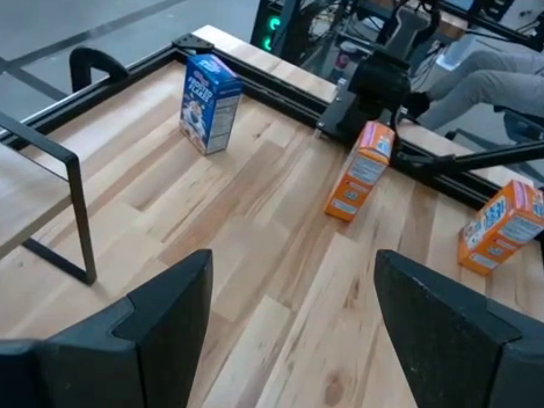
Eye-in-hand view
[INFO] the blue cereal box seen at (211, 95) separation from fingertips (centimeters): 43
